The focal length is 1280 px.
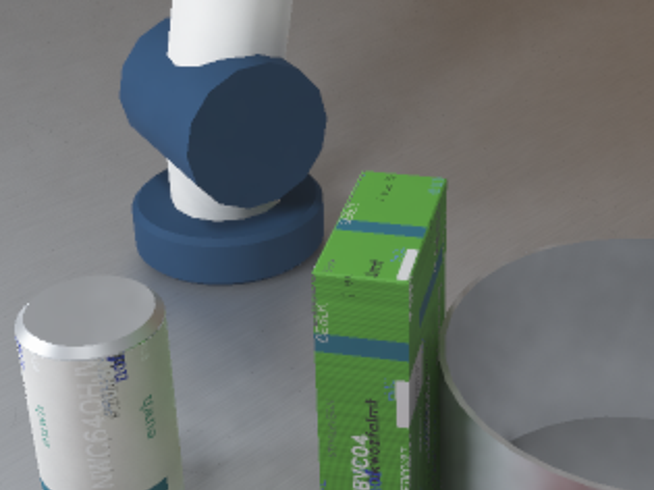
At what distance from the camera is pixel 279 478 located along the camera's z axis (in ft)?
2.19

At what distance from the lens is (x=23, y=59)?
1171 mm

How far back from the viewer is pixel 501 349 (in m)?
0.64

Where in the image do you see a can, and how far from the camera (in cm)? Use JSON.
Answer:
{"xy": [102, 414], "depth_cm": 57.5}

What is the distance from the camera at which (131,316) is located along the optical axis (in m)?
0.58

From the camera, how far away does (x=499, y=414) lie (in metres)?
0.66

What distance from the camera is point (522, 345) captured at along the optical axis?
0.65 metres

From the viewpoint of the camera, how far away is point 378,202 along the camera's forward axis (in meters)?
0.55

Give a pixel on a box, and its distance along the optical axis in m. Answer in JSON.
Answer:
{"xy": [380, 389], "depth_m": 0.518}
